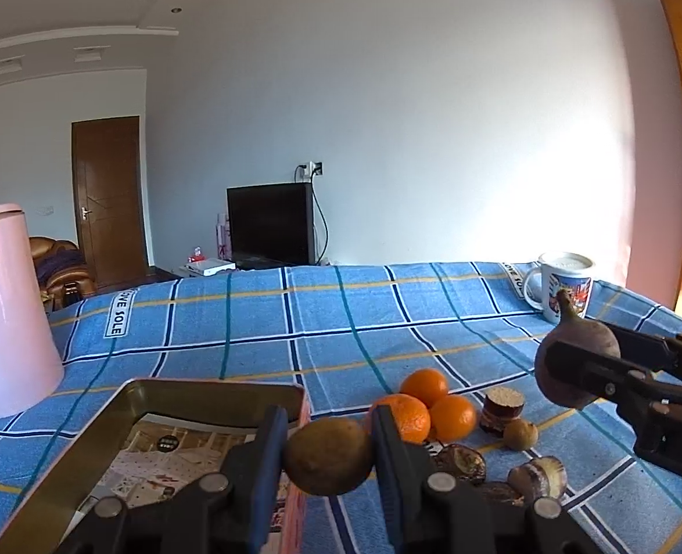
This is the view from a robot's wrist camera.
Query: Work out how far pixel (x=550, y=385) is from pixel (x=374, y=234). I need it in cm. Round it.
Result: Just about 153 cm.
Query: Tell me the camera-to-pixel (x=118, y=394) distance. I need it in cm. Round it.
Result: Roughly 22 cm from the viewpoint.
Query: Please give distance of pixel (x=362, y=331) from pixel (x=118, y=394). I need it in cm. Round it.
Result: Best guess: 29 cm.
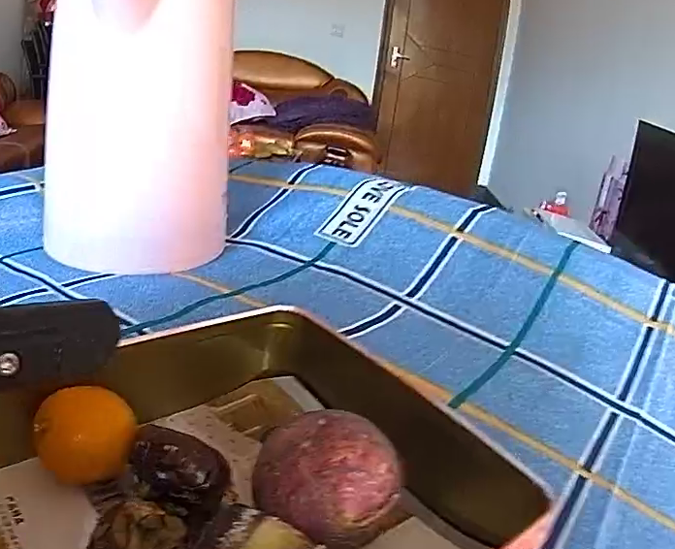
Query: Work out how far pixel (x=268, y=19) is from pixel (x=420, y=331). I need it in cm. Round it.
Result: Just about 406 cm.
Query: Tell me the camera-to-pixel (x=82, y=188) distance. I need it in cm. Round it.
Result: Roughly 37 cm from the viewpoint.
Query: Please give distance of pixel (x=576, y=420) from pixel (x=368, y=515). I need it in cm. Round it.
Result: Best guess: 19 cm.
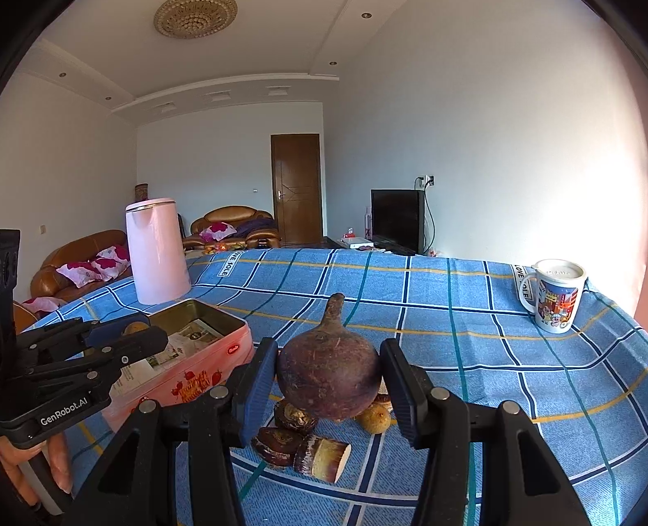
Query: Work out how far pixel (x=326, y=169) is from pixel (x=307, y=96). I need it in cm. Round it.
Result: Just about 143 cm.
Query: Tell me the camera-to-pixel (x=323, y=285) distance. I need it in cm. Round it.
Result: Roughly 46 cm from the viewpoint.
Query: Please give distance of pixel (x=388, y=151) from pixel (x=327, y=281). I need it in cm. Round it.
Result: Best guess: 209 cm.
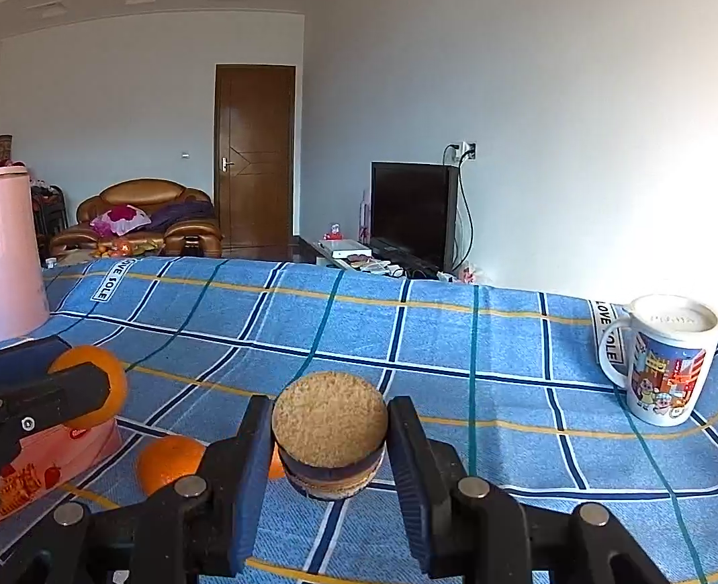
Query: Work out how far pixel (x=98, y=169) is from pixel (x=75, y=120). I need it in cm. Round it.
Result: Just about 62 cm.
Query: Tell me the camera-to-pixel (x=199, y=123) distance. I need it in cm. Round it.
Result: Roughly 384 cm from the viewpoint.
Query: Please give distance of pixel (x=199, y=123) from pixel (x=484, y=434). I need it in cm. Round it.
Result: Best guess: 438 cm.
